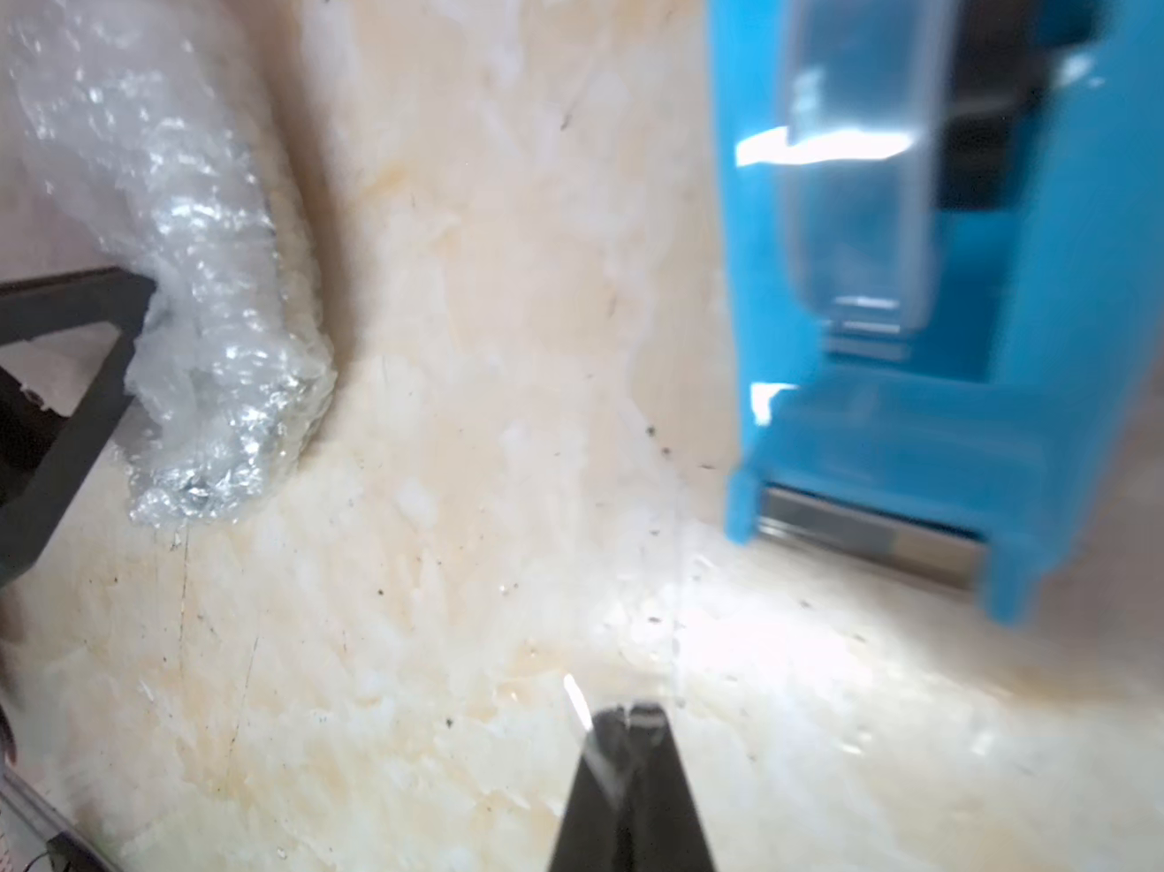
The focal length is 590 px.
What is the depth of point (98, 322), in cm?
16.7
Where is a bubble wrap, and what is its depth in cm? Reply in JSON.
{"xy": [154, 155], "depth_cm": 14.9}
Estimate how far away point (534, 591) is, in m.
0.160
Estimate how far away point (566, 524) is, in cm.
15.1
